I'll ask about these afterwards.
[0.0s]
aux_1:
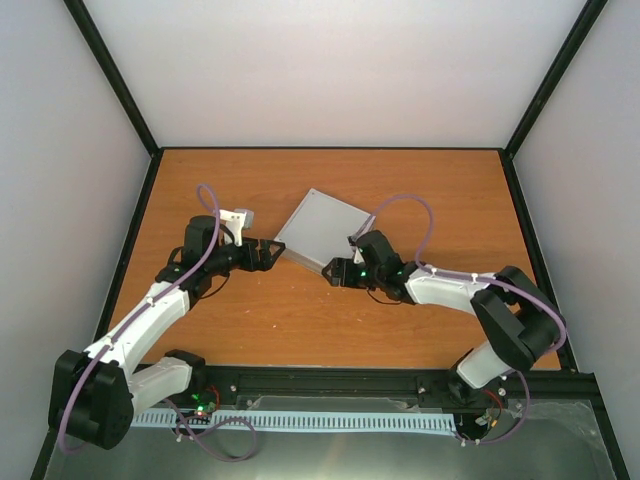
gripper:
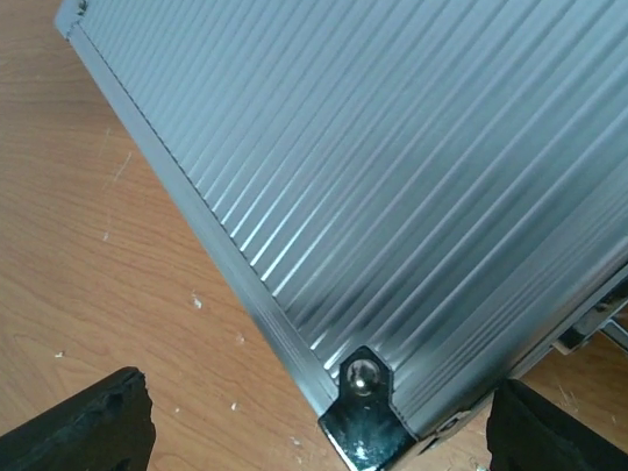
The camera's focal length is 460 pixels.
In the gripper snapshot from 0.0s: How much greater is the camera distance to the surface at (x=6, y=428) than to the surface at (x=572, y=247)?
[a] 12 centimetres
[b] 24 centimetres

b

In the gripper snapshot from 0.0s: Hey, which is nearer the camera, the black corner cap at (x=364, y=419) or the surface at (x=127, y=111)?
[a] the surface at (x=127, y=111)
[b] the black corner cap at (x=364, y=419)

b

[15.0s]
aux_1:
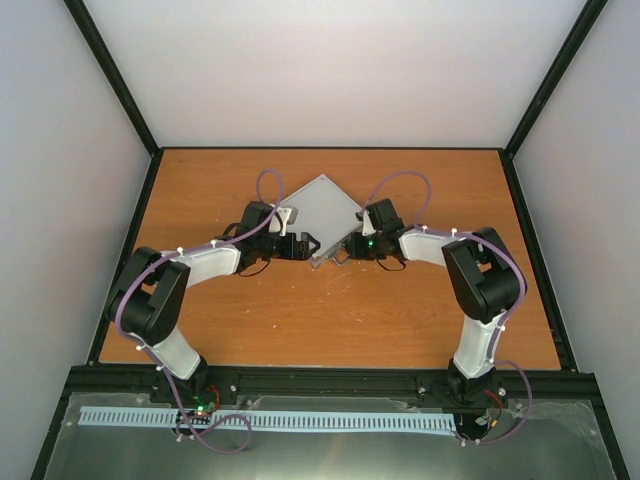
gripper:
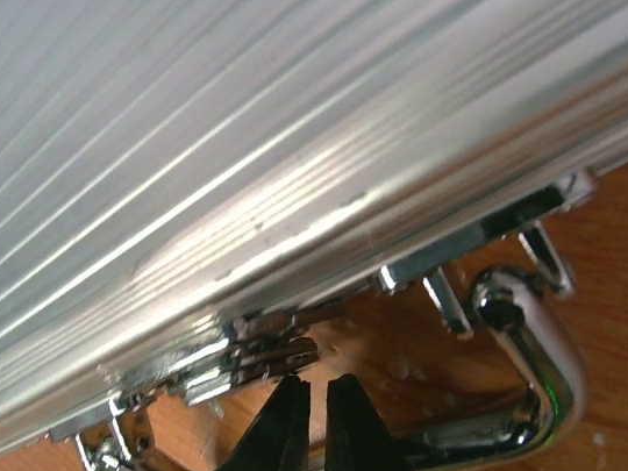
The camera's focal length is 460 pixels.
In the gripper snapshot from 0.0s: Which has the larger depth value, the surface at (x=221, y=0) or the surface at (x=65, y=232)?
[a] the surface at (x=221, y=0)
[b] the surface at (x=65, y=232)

b

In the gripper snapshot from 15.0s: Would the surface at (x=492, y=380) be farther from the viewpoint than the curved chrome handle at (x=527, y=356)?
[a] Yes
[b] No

a

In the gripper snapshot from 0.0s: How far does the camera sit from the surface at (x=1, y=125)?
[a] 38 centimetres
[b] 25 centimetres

a

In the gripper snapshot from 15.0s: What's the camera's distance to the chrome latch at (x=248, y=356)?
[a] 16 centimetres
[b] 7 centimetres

b

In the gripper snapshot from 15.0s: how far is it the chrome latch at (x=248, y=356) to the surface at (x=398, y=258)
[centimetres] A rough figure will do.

3 centimetres

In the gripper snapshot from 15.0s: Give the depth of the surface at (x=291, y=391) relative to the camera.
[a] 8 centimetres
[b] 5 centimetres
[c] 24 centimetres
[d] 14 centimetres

a

